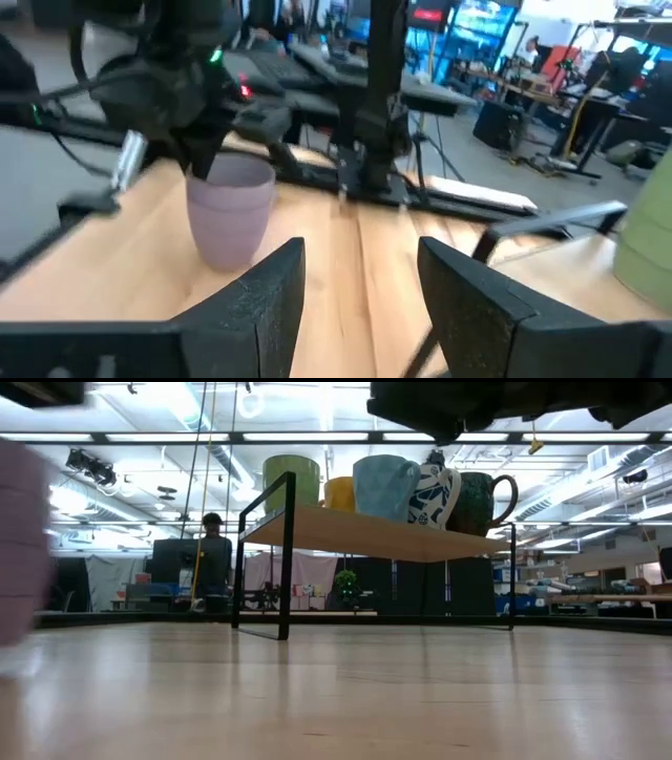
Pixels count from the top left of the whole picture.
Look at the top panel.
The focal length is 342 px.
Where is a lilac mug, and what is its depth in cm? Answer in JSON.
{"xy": [228, 214], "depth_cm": 33.4}
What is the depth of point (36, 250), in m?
0.33
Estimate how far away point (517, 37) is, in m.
4.52
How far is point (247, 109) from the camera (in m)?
0.29
